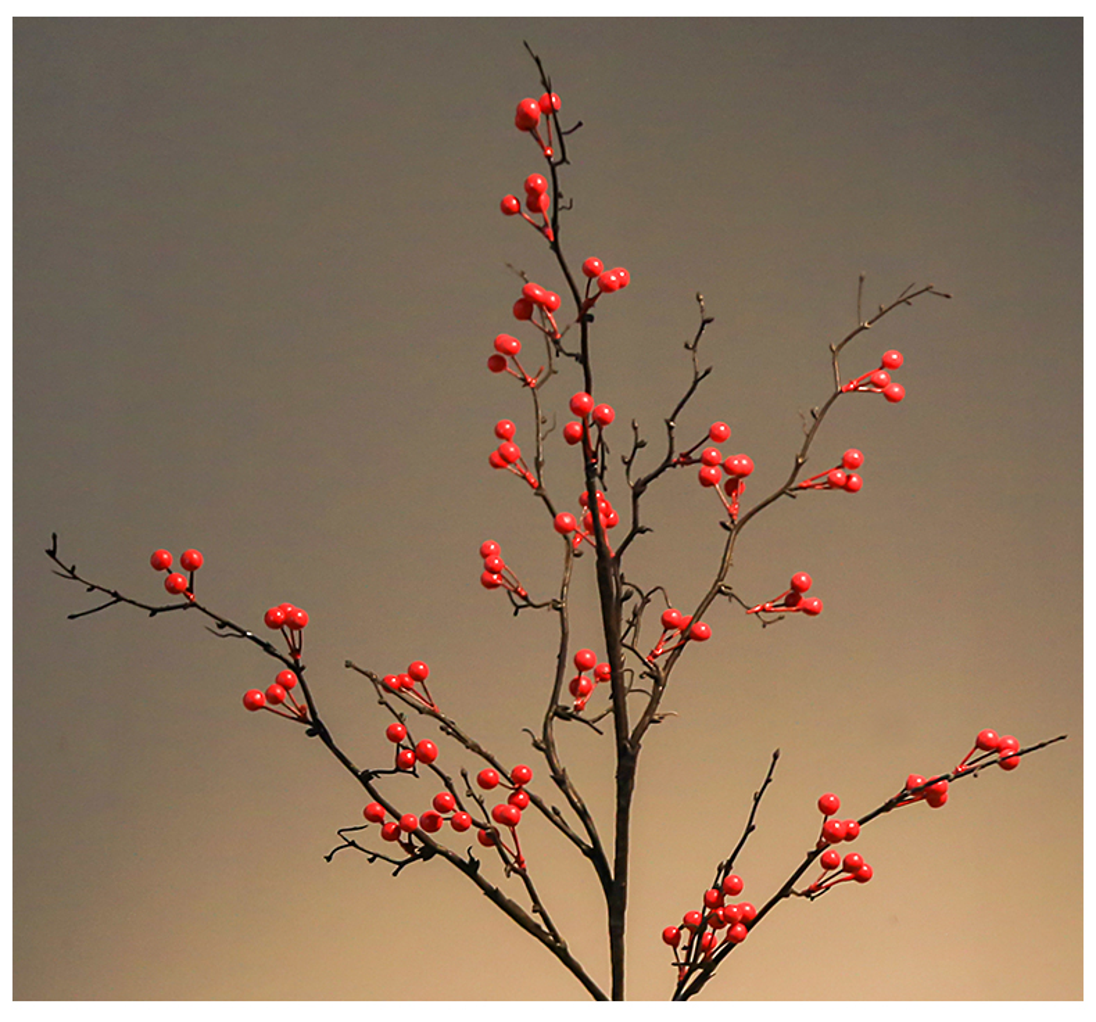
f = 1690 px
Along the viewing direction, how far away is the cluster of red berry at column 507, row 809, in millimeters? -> 770 millimeters
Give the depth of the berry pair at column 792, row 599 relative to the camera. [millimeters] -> 803 millimeters
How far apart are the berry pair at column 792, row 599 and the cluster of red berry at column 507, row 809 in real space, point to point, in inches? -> 6.6 inches
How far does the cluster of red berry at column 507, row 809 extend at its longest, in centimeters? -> 4.5 centimeters
